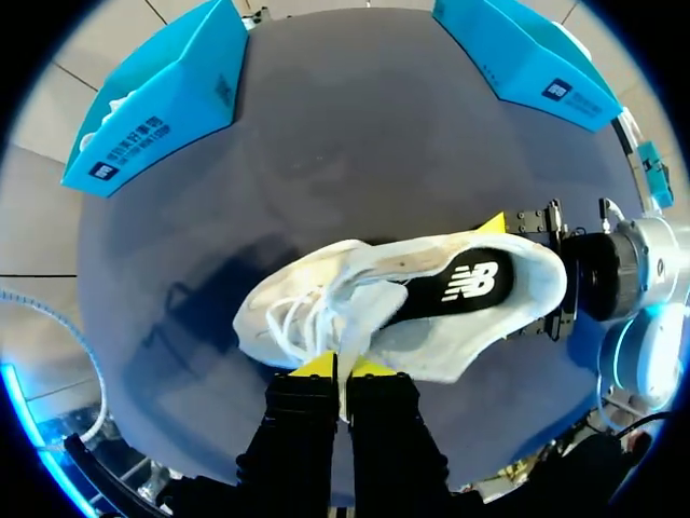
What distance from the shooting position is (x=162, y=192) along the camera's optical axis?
0.254 metres

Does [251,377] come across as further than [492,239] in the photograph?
Yes

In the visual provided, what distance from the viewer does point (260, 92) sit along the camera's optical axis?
249 mm

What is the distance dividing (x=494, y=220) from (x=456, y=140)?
0.128 meters

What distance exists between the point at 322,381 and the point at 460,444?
0.302 m

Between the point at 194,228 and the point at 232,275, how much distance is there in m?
0.088

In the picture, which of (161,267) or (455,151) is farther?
(161,267)

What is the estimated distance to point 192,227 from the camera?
24.8cm

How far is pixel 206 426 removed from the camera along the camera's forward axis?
0.242m

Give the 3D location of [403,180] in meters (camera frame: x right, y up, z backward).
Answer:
(0.066, 0.092, -0.233)

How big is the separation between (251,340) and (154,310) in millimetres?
213

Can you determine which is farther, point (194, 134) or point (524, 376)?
point (194, 134)

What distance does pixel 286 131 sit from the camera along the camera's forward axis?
9.59 inches

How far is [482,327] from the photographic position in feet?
0.522

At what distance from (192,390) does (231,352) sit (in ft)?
0.379

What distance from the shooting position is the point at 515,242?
13.4 centimetres

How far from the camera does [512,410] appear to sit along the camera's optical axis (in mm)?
213

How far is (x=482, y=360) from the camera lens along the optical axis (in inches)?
8.71

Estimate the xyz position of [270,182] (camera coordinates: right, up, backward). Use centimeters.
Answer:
(-8.4, 9.4, -24.2)

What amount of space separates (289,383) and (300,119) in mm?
283

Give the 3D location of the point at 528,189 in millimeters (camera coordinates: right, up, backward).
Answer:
(252, 102, -221)

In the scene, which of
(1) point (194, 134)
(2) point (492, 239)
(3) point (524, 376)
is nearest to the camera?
(2) point (492, 239)

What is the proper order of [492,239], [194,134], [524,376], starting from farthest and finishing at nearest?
[194,134]
[524,376]
[492,239]
